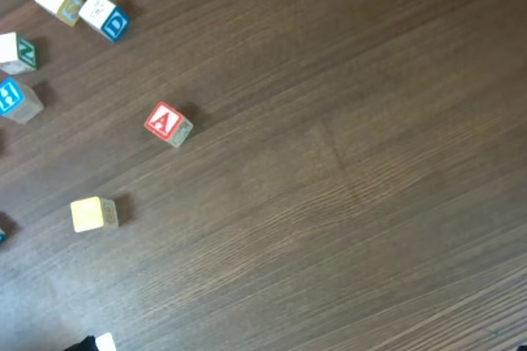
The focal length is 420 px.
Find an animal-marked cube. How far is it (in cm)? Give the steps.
Location: (15, 99)
Edge pixels: (0, 113), (31, 88)
Size in pixels = sqrt((31 - 0)^2 + (113 - 88)^2) = 40 px
Physical size: about 4.0 cm
Depth = focal length * physical size / size in pixels = 420 * 4.0 / 40 = 42.0 cm
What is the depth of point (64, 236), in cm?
44.2
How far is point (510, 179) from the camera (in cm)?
41.1
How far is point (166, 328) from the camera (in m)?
0.423
